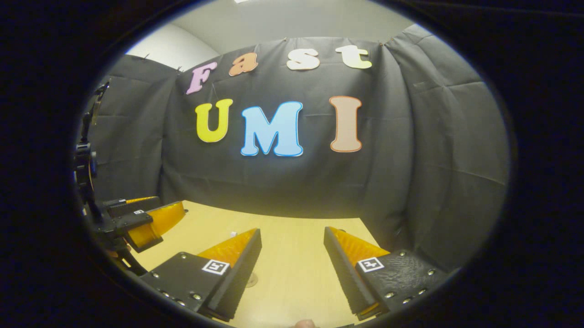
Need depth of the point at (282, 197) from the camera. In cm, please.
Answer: 73.6
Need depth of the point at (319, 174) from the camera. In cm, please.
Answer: 68.2
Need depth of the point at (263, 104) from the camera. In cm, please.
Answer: 71.4
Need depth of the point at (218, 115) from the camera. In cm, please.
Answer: 77.7
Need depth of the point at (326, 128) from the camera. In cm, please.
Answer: 65.0
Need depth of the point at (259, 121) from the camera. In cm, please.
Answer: 72.7
